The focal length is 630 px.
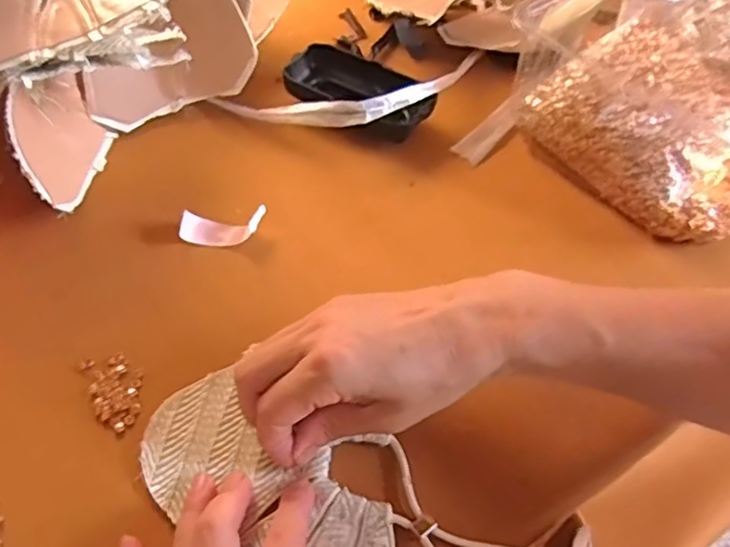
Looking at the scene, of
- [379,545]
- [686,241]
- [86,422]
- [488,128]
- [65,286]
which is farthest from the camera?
[488,128]

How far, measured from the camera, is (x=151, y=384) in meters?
0.346

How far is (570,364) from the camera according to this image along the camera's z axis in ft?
0.973

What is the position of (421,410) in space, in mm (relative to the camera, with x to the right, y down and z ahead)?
(26, 66, 300)

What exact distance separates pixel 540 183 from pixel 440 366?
0.215 m

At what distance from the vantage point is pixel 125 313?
1.233 ft

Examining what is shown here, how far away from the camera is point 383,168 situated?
0.474m

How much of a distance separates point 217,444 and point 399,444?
0.098 metres

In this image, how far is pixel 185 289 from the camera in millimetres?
392

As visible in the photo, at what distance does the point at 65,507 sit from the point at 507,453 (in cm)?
23.0

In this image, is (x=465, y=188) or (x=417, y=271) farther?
(x=465, y=188)

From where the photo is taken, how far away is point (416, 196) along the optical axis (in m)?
0.459

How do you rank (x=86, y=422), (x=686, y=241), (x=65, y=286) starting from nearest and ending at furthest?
(x=86, y=422)
(x=65, y=286)
(x=686, y=241)

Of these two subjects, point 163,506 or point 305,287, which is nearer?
point 163,506

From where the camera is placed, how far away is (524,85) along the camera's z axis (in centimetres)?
47.8

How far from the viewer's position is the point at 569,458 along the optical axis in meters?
0.327

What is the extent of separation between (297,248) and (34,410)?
19.4cm

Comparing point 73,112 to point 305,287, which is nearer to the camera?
point 305,287

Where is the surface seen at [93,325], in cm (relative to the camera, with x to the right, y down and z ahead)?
(-16.8, 3.2, 36.7)

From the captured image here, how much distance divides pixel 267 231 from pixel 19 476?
21.8cm

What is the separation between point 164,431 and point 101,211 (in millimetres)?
173

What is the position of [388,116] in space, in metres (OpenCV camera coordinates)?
(0.013, -0.111, 0.482)

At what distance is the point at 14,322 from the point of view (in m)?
0.358
